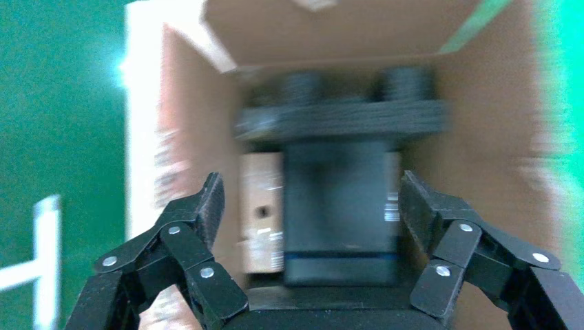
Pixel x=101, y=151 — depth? Approximately 0.412 m
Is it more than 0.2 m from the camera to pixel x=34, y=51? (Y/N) Y
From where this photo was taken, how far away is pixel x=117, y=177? Approximately 0.412 m
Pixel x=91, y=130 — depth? Approximately 0.413 m
